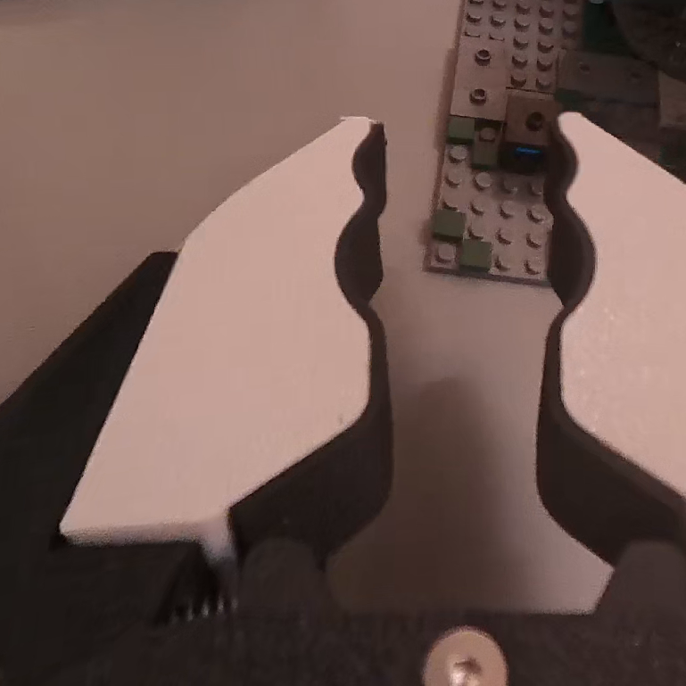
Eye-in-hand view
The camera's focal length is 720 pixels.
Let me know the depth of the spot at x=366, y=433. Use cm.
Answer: Close to 7.6 centimetres.
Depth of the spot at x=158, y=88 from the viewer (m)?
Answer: Maybe 0.218 metres.
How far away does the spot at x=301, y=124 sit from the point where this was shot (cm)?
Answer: It's about 21.1 centimetres away.
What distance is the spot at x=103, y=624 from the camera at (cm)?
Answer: Its depth is about 6.7 centimetres.
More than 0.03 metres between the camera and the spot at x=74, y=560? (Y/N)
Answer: Y.
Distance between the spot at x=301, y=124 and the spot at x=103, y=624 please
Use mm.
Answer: Around 169 millimetres.
